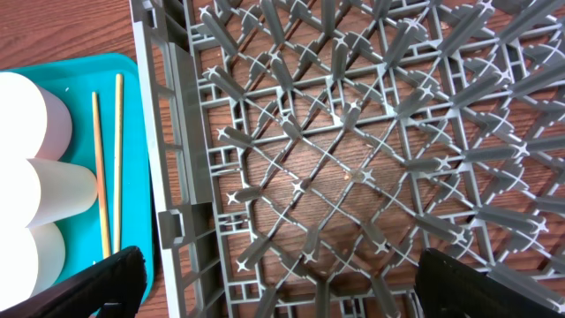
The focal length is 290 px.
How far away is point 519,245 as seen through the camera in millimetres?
248

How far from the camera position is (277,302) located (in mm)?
287

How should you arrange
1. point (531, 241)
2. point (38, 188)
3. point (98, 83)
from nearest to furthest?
point (531, 241)
point (38, 188)
point (98, 83)

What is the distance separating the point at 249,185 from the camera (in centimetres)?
30.2

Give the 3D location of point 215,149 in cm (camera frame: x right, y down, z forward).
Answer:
(-6.8, -0.9, 30.4)

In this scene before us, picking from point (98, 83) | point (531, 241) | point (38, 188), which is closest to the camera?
point (531, 241)

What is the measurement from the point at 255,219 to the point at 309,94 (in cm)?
14.5

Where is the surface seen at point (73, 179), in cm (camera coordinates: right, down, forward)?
(-22.4, 2.4, 30.8)

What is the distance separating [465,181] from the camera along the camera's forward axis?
0.895ft

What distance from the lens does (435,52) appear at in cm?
27.6

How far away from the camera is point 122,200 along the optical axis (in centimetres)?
34.2

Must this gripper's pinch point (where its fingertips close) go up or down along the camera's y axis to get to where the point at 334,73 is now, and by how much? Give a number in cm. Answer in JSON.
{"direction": "up", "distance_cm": 11.5}

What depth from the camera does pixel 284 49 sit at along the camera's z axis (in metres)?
0.31

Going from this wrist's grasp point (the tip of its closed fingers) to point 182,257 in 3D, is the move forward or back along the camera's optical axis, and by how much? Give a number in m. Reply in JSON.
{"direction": "forward", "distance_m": 0.161}

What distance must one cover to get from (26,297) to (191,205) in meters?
0.22

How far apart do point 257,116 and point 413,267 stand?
22.0 cm

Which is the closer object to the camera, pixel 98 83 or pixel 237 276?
pixel 237 276

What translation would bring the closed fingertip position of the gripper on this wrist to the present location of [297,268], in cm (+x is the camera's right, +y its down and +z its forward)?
(1.8, 7.3, 18.6)

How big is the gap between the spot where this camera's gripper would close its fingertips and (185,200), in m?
0.19

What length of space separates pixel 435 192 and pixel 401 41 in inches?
5.77

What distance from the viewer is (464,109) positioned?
0.27 m

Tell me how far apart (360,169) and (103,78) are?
33.0cm

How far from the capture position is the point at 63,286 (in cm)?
6.5

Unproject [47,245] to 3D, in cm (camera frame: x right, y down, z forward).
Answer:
(-25.8, 9.7, 31.5)

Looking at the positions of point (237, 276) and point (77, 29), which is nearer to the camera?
point (237, 276)

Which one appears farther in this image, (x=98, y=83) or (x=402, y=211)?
(x=98, y=83)

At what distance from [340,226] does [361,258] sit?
0.123ft
